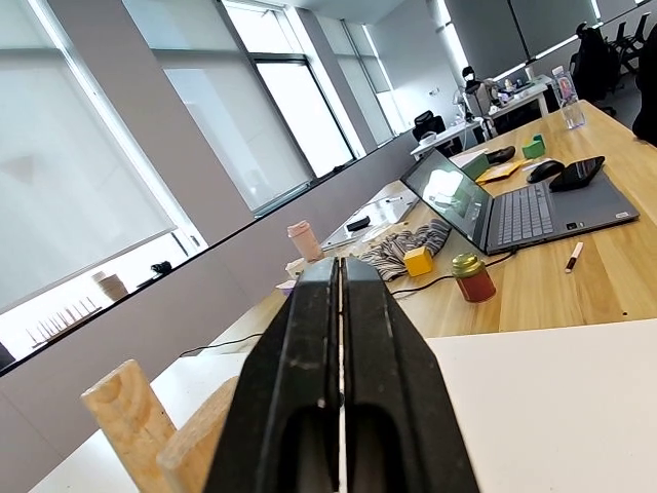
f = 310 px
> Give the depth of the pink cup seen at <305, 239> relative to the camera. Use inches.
Roughly 46.1 in from the viewpoint.
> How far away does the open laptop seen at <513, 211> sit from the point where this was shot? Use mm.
Looks like 746 mm.
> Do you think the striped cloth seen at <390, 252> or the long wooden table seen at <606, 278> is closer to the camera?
The long wooden table is nearer the lens.
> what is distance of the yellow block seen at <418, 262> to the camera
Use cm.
The yellow block seen at <418, 262> sits about 71.0 cm away.
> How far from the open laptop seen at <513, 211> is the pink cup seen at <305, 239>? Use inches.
It comes to 27.0 in.
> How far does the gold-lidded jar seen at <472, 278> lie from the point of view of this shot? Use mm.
It's about 519 mm away.
